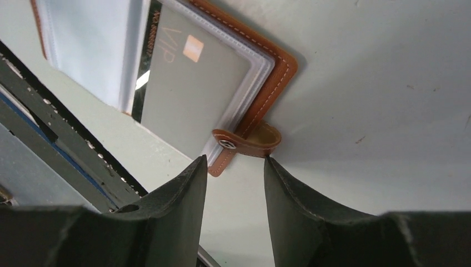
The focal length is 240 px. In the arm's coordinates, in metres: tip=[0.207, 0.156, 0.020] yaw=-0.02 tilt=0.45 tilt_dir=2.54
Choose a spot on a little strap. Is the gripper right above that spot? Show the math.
Little strap: at (250, 144)
Going straight down, the gripper lands at: (238, 154)
Offset right in the picture ~ 0.012 m
Offset up in the picture ~ 0.021 m
Picture right, in the arm's axes = (cos(yaw), sin(yaw)) = (cos(-0.02), sin(-0.02)) = (1.000, -0.020)
Picture up, in the arm's axes = (-sin(yaw), cos(yaw)) = (0.020, 1.000)
Move = offset right * picture right + offset up * picture up = 0.012 * (1.000, -0.020) + 0.021 * (0.020, 1.000) = (0.012, 0.021) m
Target = tip + move = (0.207, 0.156) + (0.012, 0.021) = (0.219, 0.177) m
Length of the move = sqrt(0.012**2 + 0.021**2) = 0.024 m
Lined up (within 0.02 m)? 0.024 >= 0.02, so no
